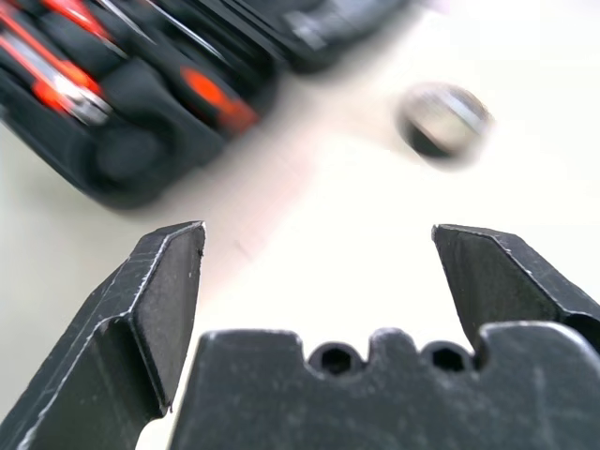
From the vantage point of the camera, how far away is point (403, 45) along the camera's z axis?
272 millimetres

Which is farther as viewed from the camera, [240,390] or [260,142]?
[260,142]

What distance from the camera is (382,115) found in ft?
0.809

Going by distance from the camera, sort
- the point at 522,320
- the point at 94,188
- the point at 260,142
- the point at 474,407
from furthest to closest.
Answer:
the point at 260,142 → the point at 94,188 → the point at 522,320 → the point at 474,407

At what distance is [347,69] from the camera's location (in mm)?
261

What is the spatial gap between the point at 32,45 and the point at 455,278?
0.284m

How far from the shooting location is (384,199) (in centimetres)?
22.3

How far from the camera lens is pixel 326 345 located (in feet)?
0.192

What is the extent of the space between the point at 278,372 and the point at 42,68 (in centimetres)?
26.4

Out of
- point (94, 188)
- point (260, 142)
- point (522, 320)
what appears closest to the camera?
point (522, 320)

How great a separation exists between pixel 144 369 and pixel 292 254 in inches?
5.74

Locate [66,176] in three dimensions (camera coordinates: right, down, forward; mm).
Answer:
(-127, -26, 201)

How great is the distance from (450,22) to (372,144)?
0.136 meters

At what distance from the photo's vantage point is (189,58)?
9.38 inches

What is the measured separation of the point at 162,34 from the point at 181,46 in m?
0.017

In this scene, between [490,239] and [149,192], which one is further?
[149,192]

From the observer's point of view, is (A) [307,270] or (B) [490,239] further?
(A) [307,270]

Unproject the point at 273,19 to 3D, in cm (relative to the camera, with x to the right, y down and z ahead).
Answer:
(-1.7, -14.0, 25.1)

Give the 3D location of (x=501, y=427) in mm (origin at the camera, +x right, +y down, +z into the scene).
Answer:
(22, 22, 40)

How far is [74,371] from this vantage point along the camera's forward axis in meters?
0.052

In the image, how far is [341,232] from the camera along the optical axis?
213 mm

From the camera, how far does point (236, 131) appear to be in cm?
22.7

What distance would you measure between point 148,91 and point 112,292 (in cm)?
19.3
